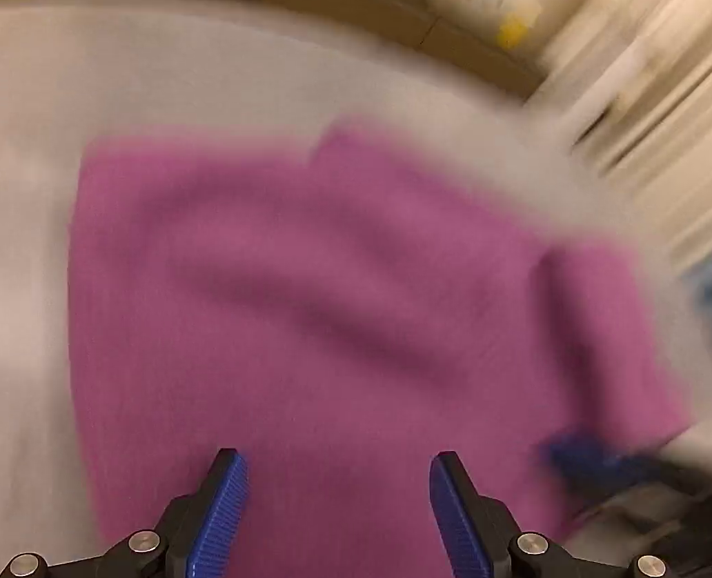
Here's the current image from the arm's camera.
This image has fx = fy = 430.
depth check: the spot at x=90, y=526 vs the spot at x=18, y=167, which is farther The spot at x=18, y=167
depth check: the spot at x=67, y=32 vs the spot at x=674, y=152, which is farther The spot at x=674, y=152
depth check: the spot at x=301, y=118 vs the spot at x=16, y=499, which is farther The spot at x=301, y=118
Less than 0.08 metres from the camera: is that where the spot at x=55, y=495 is? No
What is the direct line distance between the spot at x=16, y=499 and the spot at x=18, y=167? Report lengths in m. 0.193 metres
